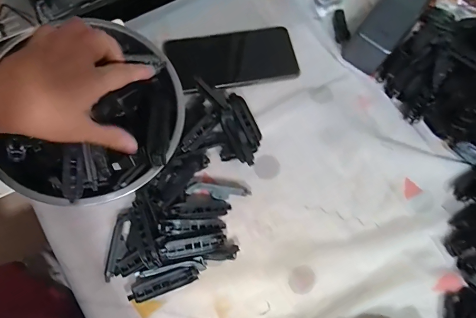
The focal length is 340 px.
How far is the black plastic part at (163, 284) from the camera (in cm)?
36.2
